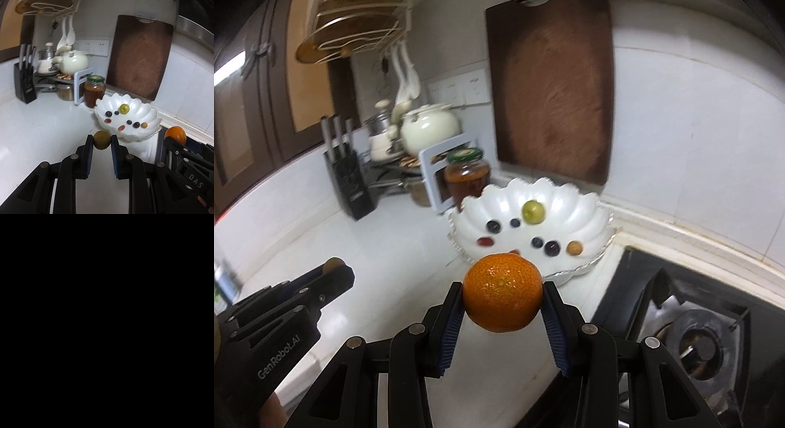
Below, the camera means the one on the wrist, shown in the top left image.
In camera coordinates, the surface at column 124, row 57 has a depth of 43.1 cm.
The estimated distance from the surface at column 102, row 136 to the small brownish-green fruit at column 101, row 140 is 0.4 cm.
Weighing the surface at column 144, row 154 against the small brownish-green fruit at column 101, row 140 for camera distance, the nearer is the small brownish-green fruit at column 101, row 140.
